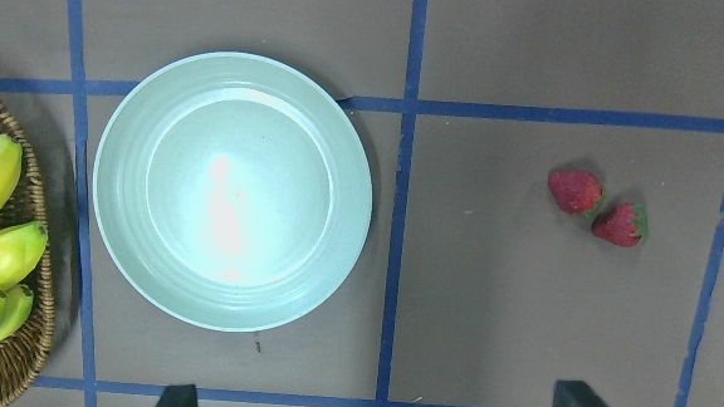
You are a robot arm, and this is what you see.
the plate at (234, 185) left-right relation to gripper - Left
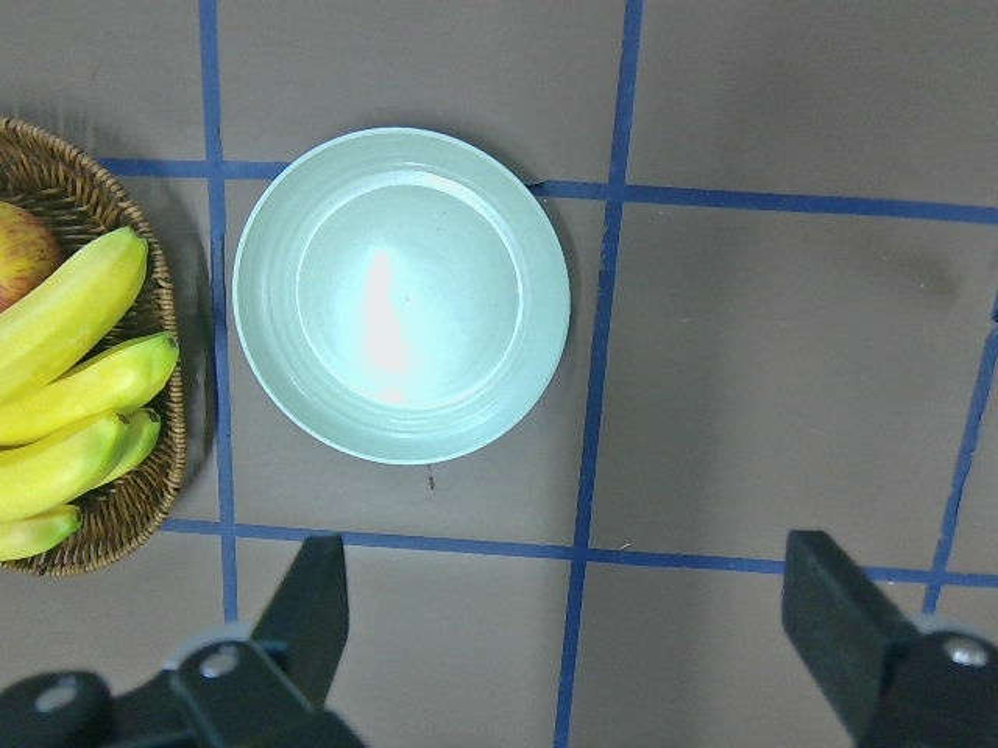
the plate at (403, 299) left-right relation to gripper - Left
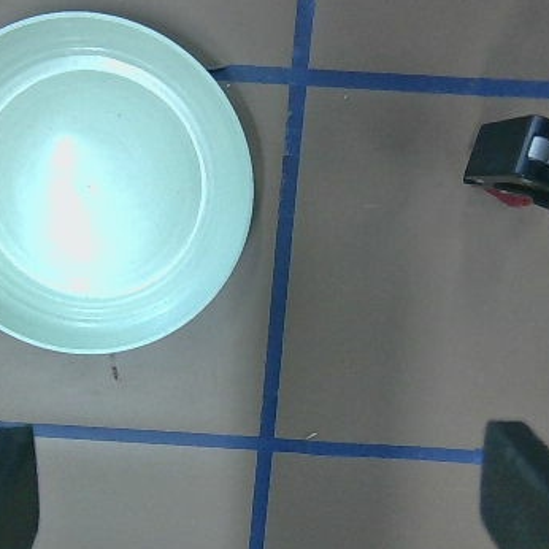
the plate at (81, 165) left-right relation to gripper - Left
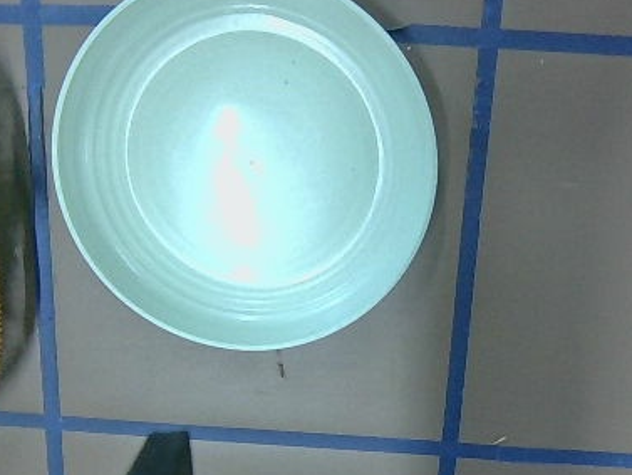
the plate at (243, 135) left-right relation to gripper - Left
